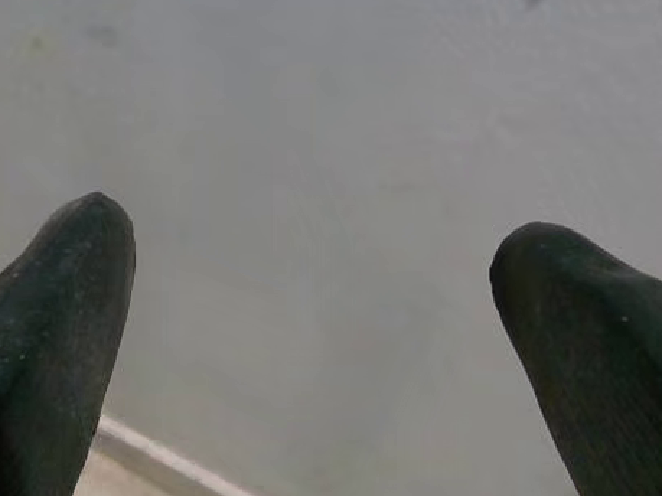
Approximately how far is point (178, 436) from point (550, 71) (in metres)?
0.69

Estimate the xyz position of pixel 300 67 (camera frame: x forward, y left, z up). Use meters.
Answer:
(0.410, 0.022, 0.128)

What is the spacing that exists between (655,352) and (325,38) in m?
0.36

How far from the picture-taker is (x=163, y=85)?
467mm

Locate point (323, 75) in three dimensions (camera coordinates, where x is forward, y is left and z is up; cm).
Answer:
(40.7, 0.6, 12.1)

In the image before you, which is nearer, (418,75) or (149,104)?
(418,75)

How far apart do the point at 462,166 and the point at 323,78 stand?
0.11 meters

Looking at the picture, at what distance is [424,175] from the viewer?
1.385ft

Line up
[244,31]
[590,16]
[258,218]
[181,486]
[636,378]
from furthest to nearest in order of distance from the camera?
1. [181,486]
2. [258,218]
3. [244,31]
4. [590,16]
5. [636,378]

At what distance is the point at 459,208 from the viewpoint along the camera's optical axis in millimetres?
427

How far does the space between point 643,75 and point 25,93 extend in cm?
51.2

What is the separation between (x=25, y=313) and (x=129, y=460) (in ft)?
3.03

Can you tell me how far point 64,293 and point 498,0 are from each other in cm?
33.5

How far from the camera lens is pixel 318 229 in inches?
19.21

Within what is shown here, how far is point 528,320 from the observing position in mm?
94

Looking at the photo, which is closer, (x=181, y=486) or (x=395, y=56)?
(x=395, y=56)

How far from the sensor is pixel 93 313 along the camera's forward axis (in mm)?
78

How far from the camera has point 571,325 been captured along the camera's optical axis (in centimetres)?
8.2

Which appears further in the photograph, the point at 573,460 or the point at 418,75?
the point at 418,75

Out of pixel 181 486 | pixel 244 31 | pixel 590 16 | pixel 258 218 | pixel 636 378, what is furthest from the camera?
pixel 181 486

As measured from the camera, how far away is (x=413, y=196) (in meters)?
0.44

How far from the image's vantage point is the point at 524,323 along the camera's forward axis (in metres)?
0.10

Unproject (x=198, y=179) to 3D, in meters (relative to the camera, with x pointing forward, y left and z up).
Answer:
(0.509, 0.118, 0.060)
